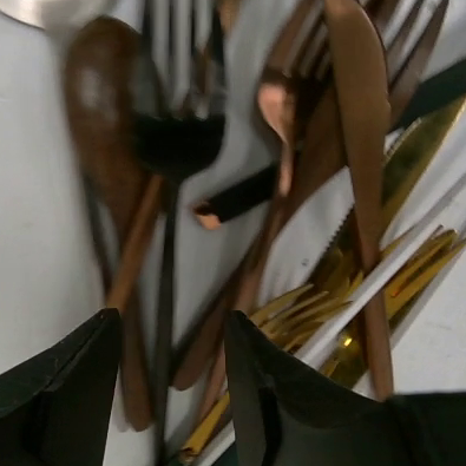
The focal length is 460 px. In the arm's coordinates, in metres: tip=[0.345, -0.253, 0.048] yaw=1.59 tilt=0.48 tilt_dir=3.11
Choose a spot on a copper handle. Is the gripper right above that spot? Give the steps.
Copper handle: at (137, 249)
Going straight down, the gripper lands at: (169, 279)
Gap right in the picture ≈ -0.011 m
Gap up in the picture ≈ 0.015 m
Picture right, in the arm's axes = (cos(yaw), sin(yaw)) = (cos(1.59), sin(1.59)) = (-0.019, 1.000)
Picture up, in the arm's axes = (-sin(yaw), cos(yaw)) = (-1.000, -0.019)
Move = gap right · picture right + gap up · picture up = -0.011 · (-0.019, 1.000) + 0.015 · (-1.000, -0.019) = (-0.015, -0.011) m
Goal = tip + move = (0.345, -0.253) + (-0.015, -0.011) = (0.330, -0.264) m
Distance to move = √((-0.015)² + (-0.011)²) = 0.019 m
Lined up (within 0.02 m)? 0.019 < 0.02, so yes
